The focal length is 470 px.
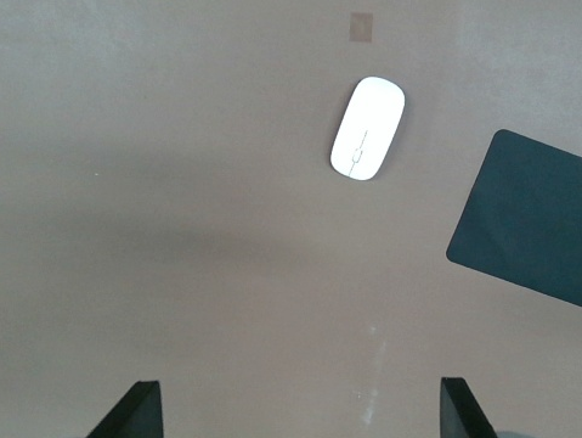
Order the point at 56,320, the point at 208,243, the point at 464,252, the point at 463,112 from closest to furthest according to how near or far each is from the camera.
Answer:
the point at 463,112 → the point at 464,252 → the point at 208,243 → the point at 56,320

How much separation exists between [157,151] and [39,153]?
0.142 m

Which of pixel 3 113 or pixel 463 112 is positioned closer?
pixel 463 112

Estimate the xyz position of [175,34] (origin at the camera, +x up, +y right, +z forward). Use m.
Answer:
(0.203, -0.126, 0.525)

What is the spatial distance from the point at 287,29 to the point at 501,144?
267 mm

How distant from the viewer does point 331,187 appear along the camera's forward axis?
21.28 inches

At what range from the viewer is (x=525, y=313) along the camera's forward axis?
21.36 inches

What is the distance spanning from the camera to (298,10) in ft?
1.650

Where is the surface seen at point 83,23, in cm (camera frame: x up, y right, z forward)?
(21.6, -22.9, 53.5)

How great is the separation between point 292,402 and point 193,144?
343 mm

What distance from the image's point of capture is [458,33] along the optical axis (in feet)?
1.595

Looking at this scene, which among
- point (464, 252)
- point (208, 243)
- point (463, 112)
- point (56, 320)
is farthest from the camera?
point (56, 320)

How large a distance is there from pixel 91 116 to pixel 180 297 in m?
0.236

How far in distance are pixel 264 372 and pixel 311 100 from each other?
1.115 feet

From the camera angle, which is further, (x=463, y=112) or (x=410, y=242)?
(x=410, y=242)

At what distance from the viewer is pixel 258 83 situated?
525 mm

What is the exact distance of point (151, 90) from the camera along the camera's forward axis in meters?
0.542

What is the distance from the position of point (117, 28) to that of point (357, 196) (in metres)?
0.326

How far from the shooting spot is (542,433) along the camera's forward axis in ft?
1.882

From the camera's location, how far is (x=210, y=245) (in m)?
0.574

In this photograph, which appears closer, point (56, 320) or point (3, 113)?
point (3, 113)

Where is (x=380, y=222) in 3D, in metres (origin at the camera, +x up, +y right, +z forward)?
(-0.003, 0.105, 0.542)

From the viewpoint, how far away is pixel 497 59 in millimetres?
486
